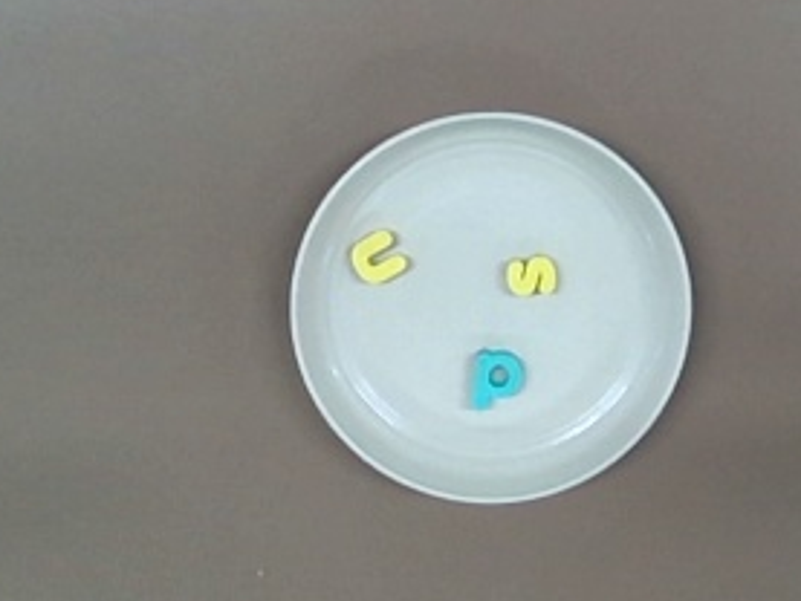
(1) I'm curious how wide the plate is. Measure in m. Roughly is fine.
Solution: 0.20 metres
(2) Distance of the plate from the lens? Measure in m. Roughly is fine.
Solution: 0.57 metres
